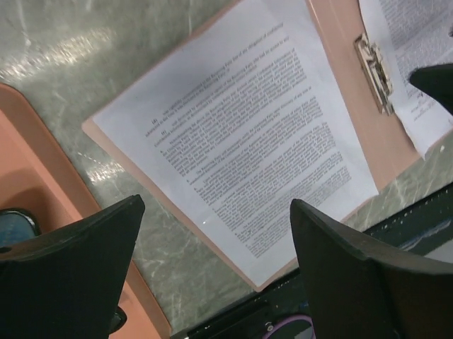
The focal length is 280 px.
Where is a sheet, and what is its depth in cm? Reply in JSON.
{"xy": [236, 125], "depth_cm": 28.1}
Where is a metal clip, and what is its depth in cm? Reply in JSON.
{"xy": [369, 53], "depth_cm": 29.8}
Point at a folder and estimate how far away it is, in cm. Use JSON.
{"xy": [389, 150], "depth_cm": 36.3}
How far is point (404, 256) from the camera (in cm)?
7.4
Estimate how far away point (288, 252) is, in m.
0.374
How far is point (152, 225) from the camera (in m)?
0.294
